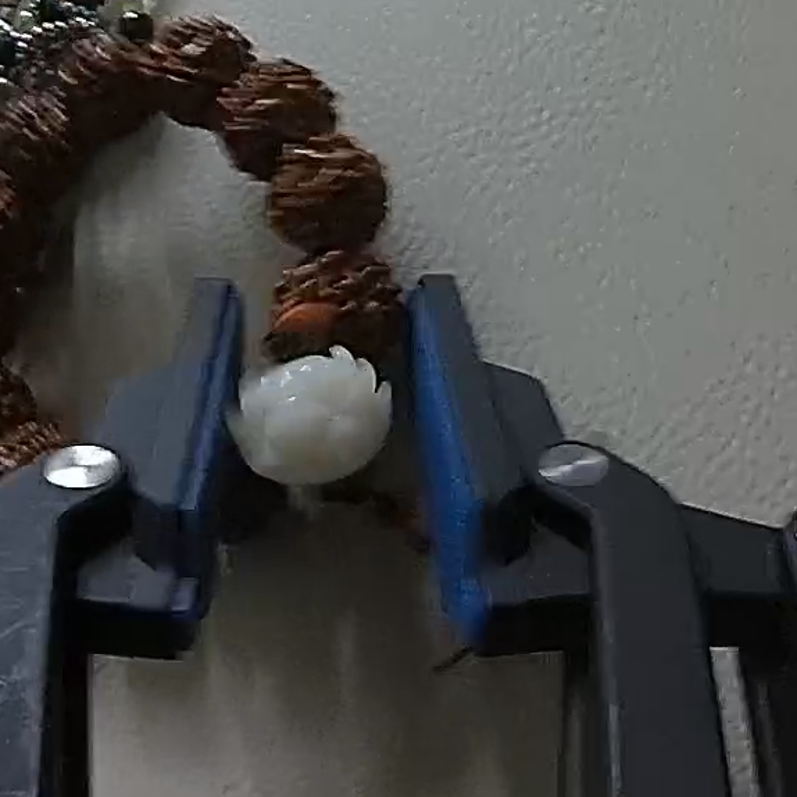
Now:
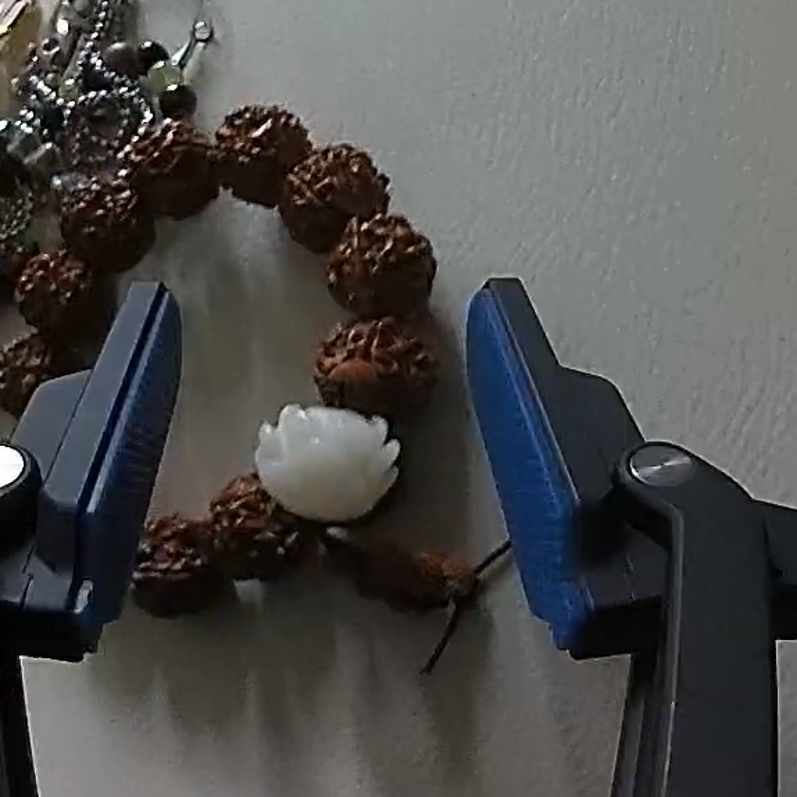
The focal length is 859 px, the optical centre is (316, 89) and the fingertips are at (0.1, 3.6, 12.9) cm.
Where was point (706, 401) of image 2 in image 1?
[698, 350]
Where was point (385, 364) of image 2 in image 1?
[338, 303]
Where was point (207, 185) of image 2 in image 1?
[139, 106]
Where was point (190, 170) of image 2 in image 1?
[120, 90]
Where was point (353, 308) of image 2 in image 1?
[298, 244]
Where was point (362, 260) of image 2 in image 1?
[303, 190]
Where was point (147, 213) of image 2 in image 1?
[82, 137]
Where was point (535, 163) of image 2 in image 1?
[509, 85]
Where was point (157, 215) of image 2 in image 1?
[94, 140]
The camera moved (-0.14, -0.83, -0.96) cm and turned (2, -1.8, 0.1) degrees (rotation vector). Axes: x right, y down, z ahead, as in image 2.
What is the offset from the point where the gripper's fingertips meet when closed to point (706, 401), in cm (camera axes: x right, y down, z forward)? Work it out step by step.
In image 1: (698, 350)
Lens distortion: too large to triangulate
Depth by eye ~ 11.5 cm
Right of the camera ~ 5.9 cm
Down from the camera ~ 4.8 cm
Offset = (right, down, depth) - fingertips = (5.9, 4.8, 11.5) - (0.1, 3.6, 12.9) = (5.8, 1.2, -1.4) cm
Between the fingers? no
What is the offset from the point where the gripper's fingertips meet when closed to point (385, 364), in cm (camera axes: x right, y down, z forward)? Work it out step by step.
In image 1: (338, 303)
Lens distortion: too large to triangulate
Depth by eye ~ 12.8 cm
Right of the camera ~ 1.1 cm
Down from the camera ~ 4.3 cm
Offset = (right, down, depth) - fingertips = (1.1, 4.3, 12.8) - (0.1, 3.6, 12.9) = (1.0, 0.7, -0.1) cm
Between the fingers? yes
